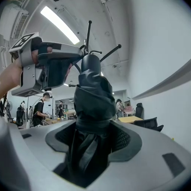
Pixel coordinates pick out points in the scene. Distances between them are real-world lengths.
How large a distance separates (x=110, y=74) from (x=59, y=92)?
4233 millimetres

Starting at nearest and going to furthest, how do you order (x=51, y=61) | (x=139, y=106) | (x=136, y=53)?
(x=51, y=61) < (x=136, y=53) < (x=139, y=106)

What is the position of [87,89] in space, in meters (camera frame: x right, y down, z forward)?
(-0.014, -0.009, 0.091)

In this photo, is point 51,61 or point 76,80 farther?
point 76,80

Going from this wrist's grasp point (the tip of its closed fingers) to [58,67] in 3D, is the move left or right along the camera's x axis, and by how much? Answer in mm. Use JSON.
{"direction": "left", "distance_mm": 79}

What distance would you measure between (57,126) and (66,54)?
0.140m

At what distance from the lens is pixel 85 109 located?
0.088 meters

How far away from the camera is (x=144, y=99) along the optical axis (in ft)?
5.550

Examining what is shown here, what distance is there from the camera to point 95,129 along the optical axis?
0.085 m

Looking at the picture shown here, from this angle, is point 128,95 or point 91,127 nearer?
point 91,127

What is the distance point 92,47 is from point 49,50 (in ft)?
7.859

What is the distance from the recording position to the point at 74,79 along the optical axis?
3.950 metres

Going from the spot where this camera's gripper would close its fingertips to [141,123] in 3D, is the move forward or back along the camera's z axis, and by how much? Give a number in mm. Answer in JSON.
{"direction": "forward", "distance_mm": 423}

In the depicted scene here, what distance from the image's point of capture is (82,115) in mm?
89

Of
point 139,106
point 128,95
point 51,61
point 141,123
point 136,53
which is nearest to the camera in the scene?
point 51,61

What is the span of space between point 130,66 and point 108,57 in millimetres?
1049

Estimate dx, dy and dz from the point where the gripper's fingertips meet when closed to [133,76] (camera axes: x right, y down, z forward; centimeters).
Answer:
(161.7, -84.3, 193.7)

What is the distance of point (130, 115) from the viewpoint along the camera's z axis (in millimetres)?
2463

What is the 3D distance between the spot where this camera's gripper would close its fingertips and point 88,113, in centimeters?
3.1

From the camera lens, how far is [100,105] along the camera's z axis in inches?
3.44

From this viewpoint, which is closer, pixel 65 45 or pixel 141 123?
pixel 65 45

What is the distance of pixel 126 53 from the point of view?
68.68 inches

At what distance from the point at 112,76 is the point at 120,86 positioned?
87.4 centimetres

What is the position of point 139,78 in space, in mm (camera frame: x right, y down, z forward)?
(1491, -557, 1623)

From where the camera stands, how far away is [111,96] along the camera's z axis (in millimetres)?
97

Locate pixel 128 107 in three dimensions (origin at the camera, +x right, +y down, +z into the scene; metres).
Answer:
(1.820, 0.666, 2.811)

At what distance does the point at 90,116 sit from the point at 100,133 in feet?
0.111
